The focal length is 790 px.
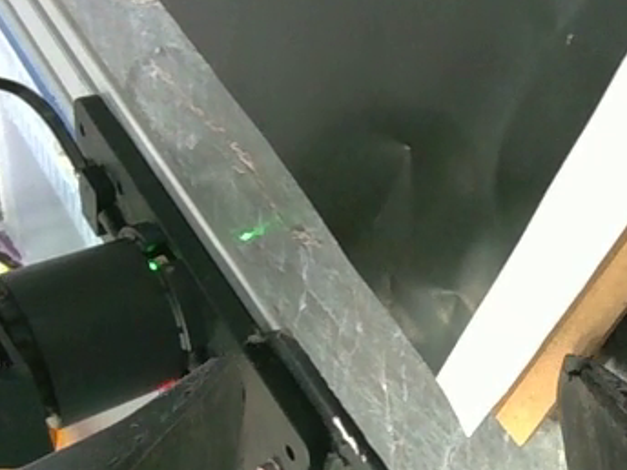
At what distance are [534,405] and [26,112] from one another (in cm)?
38.7

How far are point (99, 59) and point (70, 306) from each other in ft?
0.388

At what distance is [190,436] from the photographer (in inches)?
4.42

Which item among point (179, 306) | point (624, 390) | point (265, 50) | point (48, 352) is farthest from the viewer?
point (179, 306)

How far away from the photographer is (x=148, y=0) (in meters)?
0.286

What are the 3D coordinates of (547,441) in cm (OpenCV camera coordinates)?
(5.2, 4.6, 16.7)

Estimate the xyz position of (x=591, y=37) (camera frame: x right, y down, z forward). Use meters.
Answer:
(0.046, -0.032, 0.126)

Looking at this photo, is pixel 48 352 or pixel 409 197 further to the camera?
pixel 48 352

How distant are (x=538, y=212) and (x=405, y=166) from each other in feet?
0.130

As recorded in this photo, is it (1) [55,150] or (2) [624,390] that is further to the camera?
(1) [55,150]

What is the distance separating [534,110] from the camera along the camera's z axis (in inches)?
5.54

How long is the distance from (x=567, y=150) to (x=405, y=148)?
0.046 m

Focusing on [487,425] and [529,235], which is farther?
[487,425]

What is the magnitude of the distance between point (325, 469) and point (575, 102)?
0.177 metres

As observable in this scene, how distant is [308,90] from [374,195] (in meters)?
0.033

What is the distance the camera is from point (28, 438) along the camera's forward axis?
0.896ft

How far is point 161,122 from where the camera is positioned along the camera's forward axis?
0.313 meters

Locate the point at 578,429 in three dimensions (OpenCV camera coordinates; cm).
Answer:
(4.5, 3.2, 12.6)

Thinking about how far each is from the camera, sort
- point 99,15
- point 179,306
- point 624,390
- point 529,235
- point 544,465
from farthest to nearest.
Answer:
point 99,15 > point 179,306 > point 544,465 > point 529,235 > point 624,390

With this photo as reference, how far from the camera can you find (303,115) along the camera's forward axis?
206 millimetres

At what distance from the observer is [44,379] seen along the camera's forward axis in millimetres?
283

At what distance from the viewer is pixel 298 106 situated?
0.208 m

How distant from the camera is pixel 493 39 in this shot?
145 mm
